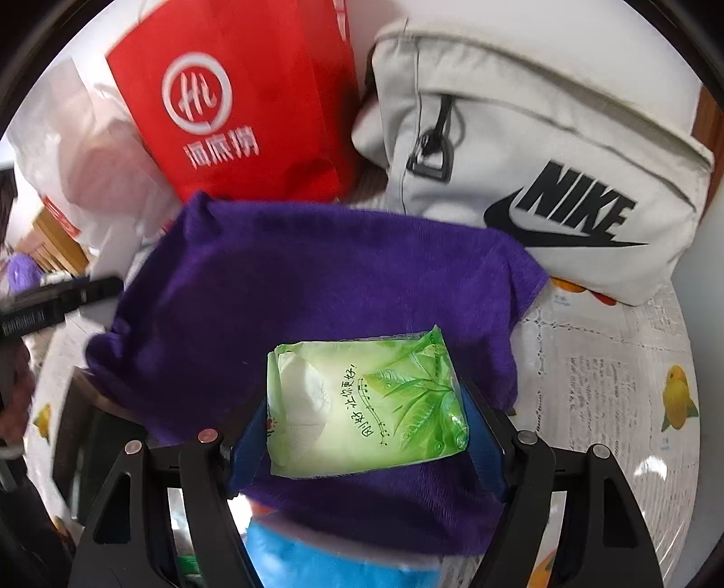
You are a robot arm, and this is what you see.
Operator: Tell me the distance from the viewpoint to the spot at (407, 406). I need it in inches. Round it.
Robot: 4 inches
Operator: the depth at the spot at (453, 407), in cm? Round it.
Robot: 9 centimeters
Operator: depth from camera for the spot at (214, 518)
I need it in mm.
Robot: 41 millimeters
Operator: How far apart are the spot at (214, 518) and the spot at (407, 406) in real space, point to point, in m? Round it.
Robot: 0.07 meters
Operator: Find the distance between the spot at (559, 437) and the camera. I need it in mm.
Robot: 137 millimeters
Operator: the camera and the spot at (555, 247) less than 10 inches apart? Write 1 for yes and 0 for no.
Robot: 1
